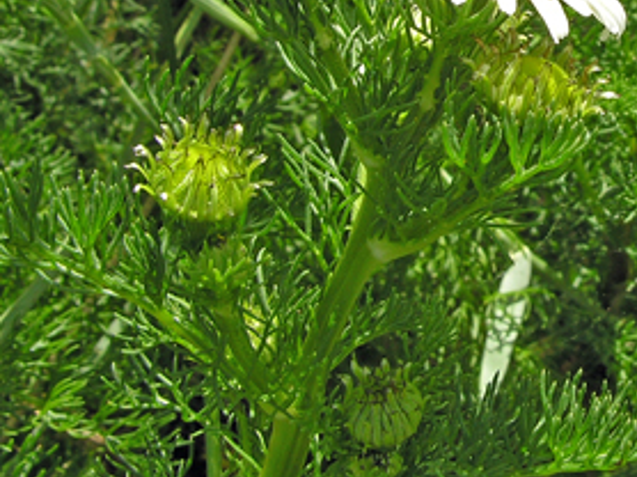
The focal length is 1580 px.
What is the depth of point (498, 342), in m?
0.255
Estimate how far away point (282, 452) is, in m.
0.193
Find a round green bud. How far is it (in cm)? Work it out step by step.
Location: (200, 175)
Edges: (136, 152), (255, 191)
Span in pixels = √((255 − 136)² + (191 − 152)²) = 125 px
True span ≈ 1.4 cm
Distance = focal length × true span ÷ span in pixels = 1580 × 1.4 ÷ 125 = 17.7 cm
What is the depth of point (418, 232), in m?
0.181
